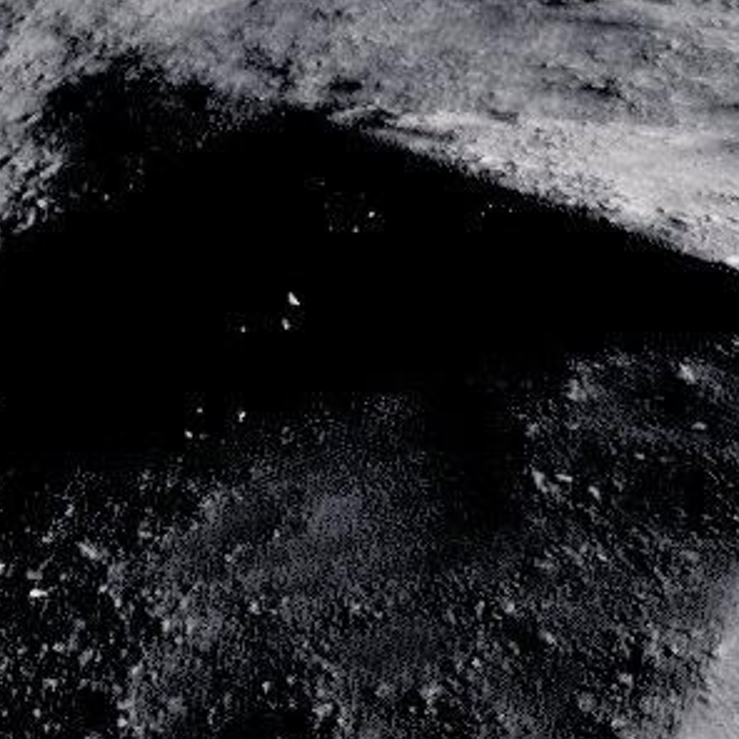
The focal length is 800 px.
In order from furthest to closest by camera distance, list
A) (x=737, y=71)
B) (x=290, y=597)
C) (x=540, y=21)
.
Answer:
(x=540, y=21)
(x=737, y=71)
(x=290, y=597)

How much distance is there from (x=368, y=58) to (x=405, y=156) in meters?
4.23

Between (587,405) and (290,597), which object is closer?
(290,597)

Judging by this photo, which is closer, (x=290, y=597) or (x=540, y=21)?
(x=290, y=597)

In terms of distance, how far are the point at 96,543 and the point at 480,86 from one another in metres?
7.03

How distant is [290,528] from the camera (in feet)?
10.0

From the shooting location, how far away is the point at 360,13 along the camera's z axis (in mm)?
11859

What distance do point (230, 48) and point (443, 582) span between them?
10281 mm

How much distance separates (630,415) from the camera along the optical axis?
125 inches

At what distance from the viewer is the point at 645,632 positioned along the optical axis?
2.23 m

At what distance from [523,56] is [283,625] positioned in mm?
8339

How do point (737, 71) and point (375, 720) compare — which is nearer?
point (375, 720)

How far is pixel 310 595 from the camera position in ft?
8.81

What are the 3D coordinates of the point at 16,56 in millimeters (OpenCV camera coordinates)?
(-5330, -4661, 11703)

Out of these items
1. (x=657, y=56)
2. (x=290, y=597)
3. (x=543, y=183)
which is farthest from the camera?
(x=657, y=56)

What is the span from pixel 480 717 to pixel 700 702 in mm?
529

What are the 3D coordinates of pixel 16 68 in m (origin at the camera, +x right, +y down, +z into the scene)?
(-5.14, -4.32, 11.29)

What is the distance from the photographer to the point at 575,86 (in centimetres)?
841

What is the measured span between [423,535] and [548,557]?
45 centimetres

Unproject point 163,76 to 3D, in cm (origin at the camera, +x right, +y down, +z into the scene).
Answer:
(-279, -387, 1060)

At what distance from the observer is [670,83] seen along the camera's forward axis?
8103 mm

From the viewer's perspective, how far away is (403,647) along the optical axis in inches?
93.6

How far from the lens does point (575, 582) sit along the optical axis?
2.45m
